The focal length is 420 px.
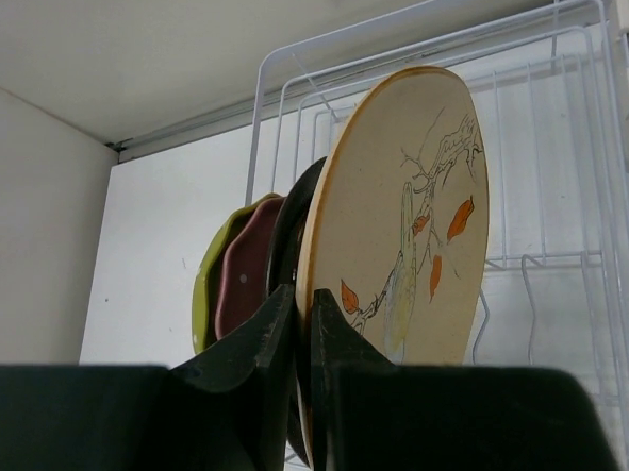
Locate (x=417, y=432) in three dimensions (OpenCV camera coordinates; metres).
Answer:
(0.008, 0.015, 0.030)

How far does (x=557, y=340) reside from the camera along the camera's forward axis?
1.117ft

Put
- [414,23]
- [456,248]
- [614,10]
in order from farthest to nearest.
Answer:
[414,23] → [614,10] → [456,248]

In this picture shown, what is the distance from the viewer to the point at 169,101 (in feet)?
2.12

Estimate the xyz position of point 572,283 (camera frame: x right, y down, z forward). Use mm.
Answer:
(219, 41, 348)

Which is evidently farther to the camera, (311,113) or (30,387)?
(311,113)

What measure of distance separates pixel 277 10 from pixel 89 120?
0.41 meters

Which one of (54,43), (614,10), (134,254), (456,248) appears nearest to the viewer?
(456,248)

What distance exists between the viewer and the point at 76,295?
0.69 meters

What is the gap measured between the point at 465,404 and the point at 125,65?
65.3 centimetres

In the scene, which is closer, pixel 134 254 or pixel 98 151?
pixel 134 254

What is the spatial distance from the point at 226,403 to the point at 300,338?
73mm

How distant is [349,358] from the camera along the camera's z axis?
82 mm

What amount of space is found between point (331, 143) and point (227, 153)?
16.8 cm

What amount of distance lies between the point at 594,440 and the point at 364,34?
21.26 inches

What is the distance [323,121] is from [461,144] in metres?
0.34

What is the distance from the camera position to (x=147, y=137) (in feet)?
2.35

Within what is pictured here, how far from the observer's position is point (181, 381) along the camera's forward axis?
0.04 meters

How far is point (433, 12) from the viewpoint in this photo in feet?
1.54

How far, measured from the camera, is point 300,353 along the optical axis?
12.3cm

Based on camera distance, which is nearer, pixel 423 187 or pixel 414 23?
pixel 423 187

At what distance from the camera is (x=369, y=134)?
153 mm

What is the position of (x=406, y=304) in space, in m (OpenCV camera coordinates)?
(0.043, 0.033, 0.194)
